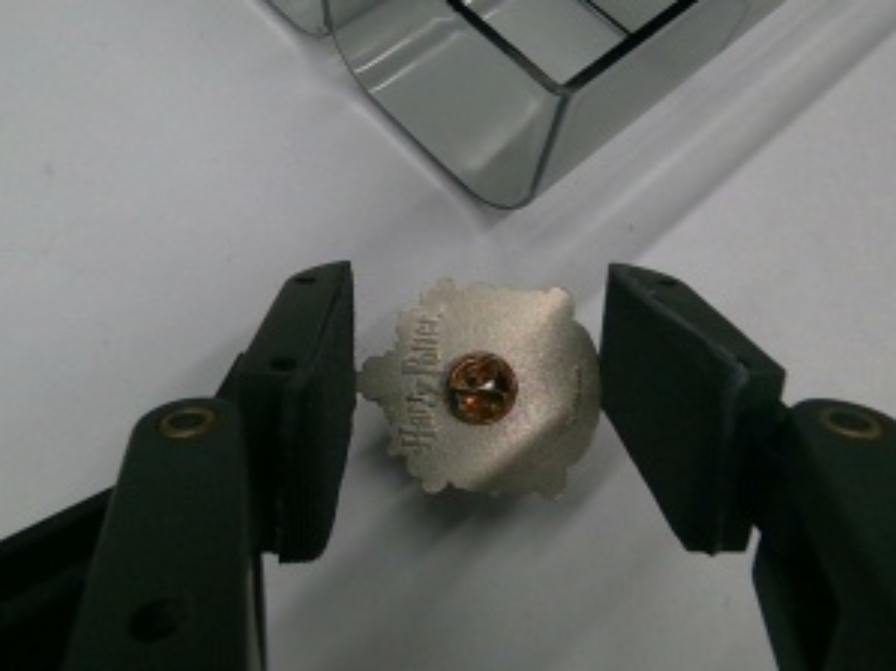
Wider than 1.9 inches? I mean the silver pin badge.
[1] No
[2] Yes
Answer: 1
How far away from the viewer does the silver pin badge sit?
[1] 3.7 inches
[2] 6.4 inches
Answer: 1
